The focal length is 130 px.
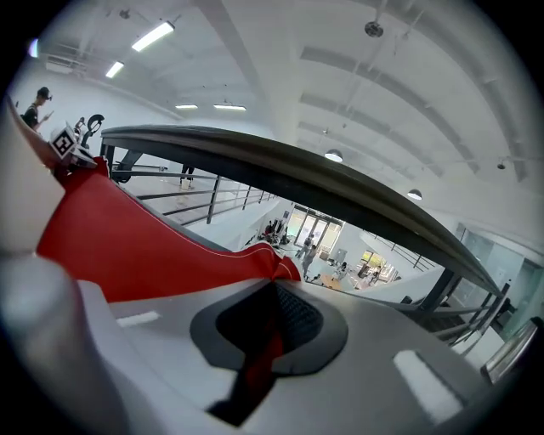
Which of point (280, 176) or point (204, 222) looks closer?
point (280, 176)

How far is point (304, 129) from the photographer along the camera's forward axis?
4.386m

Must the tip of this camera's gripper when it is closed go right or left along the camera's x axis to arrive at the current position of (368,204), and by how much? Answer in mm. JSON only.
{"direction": "right", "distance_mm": 144}

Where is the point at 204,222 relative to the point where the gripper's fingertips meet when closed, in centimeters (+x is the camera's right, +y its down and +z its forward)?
(-96.8, 3.4, 159.6)

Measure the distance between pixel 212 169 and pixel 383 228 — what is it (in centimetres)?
29.6

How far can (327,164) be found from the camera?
0.544 ft

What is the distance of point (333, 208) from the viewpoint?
7.00 inches

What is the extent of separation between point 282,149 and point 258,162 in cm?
4.0

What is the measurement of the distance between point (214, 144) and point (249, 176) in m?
0.081

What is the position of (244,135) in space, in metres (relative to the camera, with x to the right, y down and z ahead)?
(-0.045, -0.127, 0.181)

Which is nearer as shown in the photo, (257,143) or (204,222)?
(257,143)

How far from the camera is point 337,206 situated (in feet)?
0.574

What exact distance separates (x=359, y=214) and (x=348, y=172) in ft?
0.208

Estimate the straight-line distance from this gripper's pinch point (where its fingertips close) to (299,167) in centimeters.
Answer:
14.2

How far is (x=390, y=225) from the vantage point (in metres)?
0.161

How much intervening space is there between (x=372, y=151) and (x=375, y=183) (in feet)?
17.944

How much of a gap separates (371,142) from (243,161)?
203.60 inches

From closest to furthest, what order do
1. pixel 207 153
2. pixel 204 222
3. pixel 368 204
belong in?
pixel 368 204 < pixel 207 153 < pixel 204 222

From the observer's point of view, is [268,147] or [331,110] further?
[331,110]

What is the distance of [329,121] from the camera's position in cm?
343.6

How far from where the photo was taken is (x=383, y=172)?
441.6cm

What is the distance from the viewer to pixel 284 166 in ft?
0.563

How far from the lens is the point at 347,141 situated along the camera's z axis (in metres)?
3.934

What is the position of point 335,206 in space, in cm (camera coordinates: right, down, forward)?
(9.1, -1.5, 17.6)

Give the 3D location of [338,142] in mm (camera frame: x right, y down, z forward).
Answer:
(2528, -2840, 4228)

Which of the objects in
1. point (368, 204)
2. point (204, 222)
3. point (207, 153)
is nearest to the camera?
point (368, 204)
